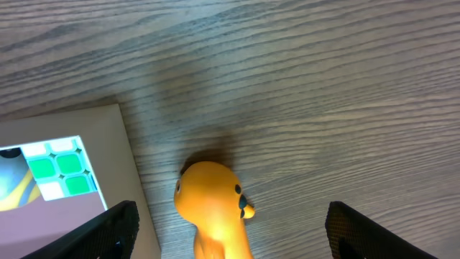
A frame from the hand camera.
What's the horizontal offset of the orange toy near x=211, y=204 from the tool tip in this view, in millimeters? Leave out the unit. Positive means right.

-15

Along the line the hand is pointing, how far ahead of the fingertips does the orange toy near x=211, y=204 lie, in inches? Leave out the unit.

3.5

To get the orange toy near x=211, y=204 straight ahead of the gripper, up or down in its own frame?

down

